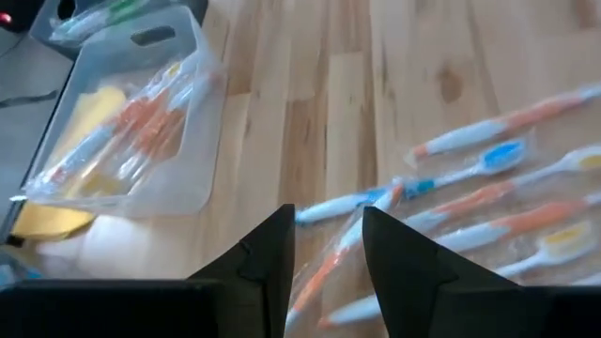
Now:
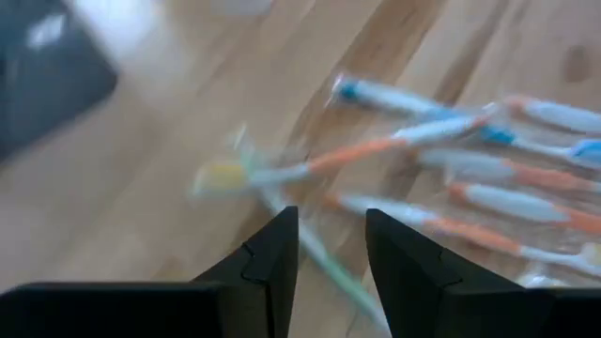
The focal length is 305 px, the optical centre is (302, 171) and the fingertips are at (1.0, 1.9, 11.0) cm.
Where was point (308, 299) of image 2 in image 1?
out of view
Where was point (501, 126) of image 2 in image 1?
[416, 181]
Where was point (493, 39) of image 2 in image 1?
[376, 108]
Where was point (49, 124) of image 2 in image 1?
out of view
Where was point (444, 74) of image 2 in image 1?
[357, 161]
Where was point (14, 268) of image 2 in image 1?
out of view
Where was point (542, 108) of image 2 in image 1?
[443, 141]
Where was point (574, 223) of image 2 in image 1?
[515, 229]
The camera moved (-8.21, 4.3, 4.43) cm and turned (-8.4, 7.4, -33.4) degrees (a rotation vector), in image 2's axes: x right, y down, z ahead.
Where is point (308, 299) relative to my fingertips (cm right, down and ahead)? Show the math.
Same point in image 1: out of view, so can't triangulate
Depth ≈ 17.0 cm
Right of the camera = (x - centre x) × depth / focal length = (308 - 302) × 17.0 / 305 = 0.3 cm
Down from the camera = (y - centre y) × depth / focal length = (299 - 171) × 17.0 / 305 = 7.1 cm
Offset = (right, down, depth) - fingertips = (0.3, 7.1, 17.0) - (1.0, 1.9, 11.0) = (-0.7, 5.2, 6.0) cm
Is that point where the fingertips would close? no
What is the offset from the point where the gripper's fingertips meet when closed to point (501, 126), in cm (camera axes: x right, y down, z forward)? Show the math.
Same point in image 1: (416, 181)
Lens distortion: small
Corrected for the turn = (416, 181) rotated by (8.4, -7.4, 33.4) degrees = (364, 187)
Shift in x = 364 - 501 = -137 px
Pixels from centre = 364 - 302 = 62 px
Depth = (focal length × move right - pixels from centre × move ahead) / shift = (305 × (-8.21) - 62 × 4.43) / (-137) = (-2504.05 - 274.66) / (-137) = -2778.71 / (-137) = 20.3 cm
Right of the camera ≈ 13.4 cm
Down from the camera ≈ -3.1 cm
Offset = (right, down, depth) - fingertips = (13.4, -3.1, 20.3) - (1.0, 1.9, 11.0) = (12.4, -5.0, 9.3) cm
Is that point where the fingertips would close? no
